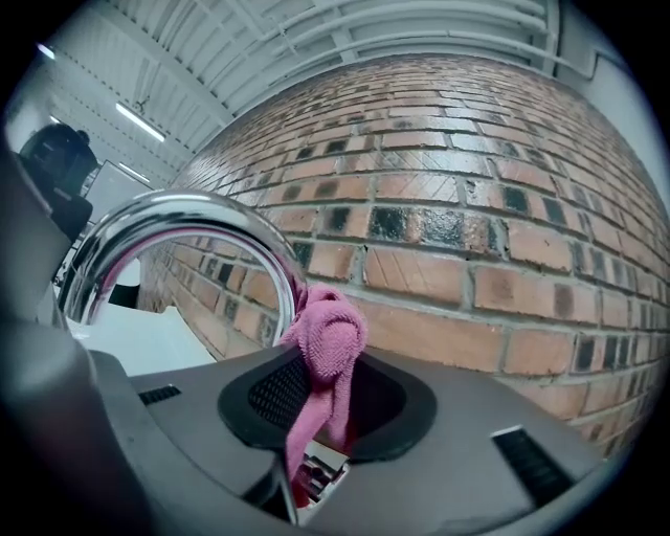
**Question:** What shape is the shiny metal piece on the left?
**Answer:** A curved arch

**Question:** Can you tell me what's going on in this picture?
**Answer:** A wide fisheye view shows a gripper with a pink cloth in front of a brick wall, with a shiny curved metal piece to the left and a white ceiling with pipes and lights above.

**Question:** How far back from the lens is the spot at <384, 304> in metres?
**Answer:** about 0.164 m

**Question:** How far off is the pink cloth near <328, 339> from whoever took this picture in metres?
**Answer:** about 0.089 m

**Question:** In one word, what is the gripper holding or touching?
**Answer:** Cloth

